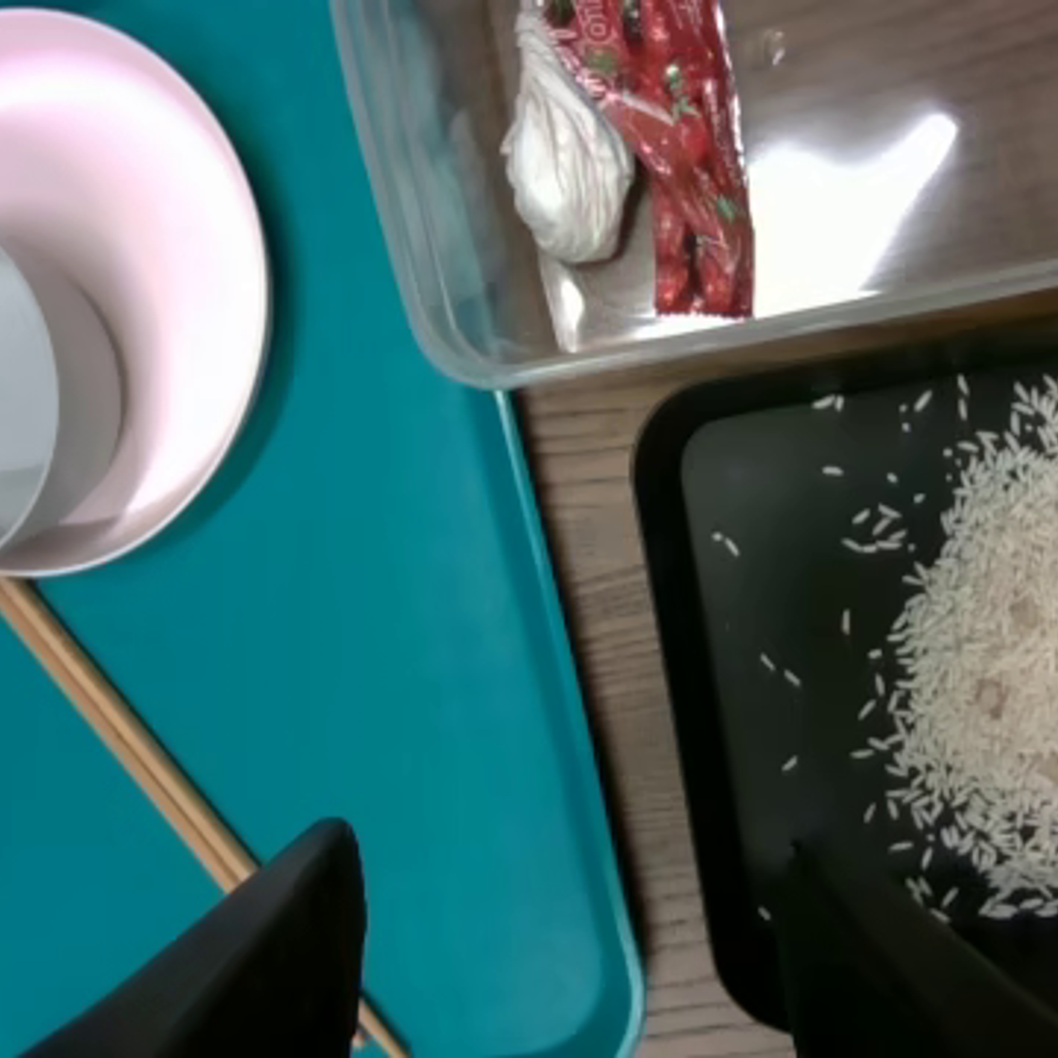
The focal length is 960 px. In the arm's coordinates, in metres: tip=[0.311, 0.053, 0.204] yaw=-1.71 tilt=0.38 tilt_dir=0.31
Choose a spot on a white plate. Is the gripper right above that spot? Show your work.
White plate: pixel (24, 119)
Going straight down, the gripper lands at: (685, 577)
Error right in the image ~ -0.228 m
Error up in the image ~ 0.153 m
Image right, in the arm's axes = (cos(yaw), sin(yaw)) = (cos(-1.71), sin(-1.71)) = (-0.139, -0.990)
Image up, in the arm's axes = (-sin(yaw), cos(yaw)) = (0.990, -0.139)
Move = error right * image right + error up * image up = -0.228 * (-0.139, -0.990) + 0.153 * (0.990, -0.139) = (0.183, 0.204) m
Goal = tip + move = (0.311, 0.053) + (0.183, 0.204) = (0.494, 0.257) m
Distance to move = sqrt(0.183**2 + 0.204**2) = 0.274 m
Lined up (within 0.02 m)? 0.274 >= 0.02, so no
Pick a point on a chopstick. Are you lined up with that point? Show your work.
Chopstick: pixel (10, 592)
Going straight down, the gripper lands at: (685, 577)
Error right in the image ~ -0.242 m
Error up in the image ~ -0.012 m
Image right, in the arm's axes = (cos(yaw), sin(yaw)) = (cos(-1.71), sin(-1.71)) = (-0.139, -0.990)
Image up, in the arm's axes = (-sin(yaw), cos(yaw)) = (0.990, -0.139)
Move = error right * image right + error up * image up = -0.242 * (-0.139, -0.990) + (-0.012) * (0.990, -0.139) = (0.022, 0.241) m
Goal = tip + move = (0.311, 0.053) + (0.022, 0.241) = (0.333, 0.294) m
Distance to move = sqrt(0.022**2 + 0.241**2) = 0.242 m
Lined up (within 0.02 m)? 0.242 >= 0.02, so no
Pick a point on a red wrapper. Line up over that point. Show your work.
Red wrapper: pixel (624, 63)
Going straight down, the gripper lands at: (685, 577)
Error right in the image ~ -0.016 m
Error up in the image ~ 0.145 m
Image right, in the arm's axes = (cos(yaw), sin(yaw)) = (cos(-1.71), sin(-1.71)) = (-0.139, -0.990)
Image up, in the arm's axes = (-sin(yaw), cos(yaw)) = (0.990, -0.139)
Move = error right * image right + error up * image up = -0.016 * (-0.139, -0.990) + 0.145 * (0.990, -0.139) = (0.146, -0.004) m
Goal = tip + move = (0.311, 0.053) + (0.146, -0.004) = (0.457, 0.049) m
Distance to move = sqrt(0.146**2 + (-0.004)**2) = 0.146 m
Lined up before the move (within 0.02 m)? 0.146 >= 0.02, so no
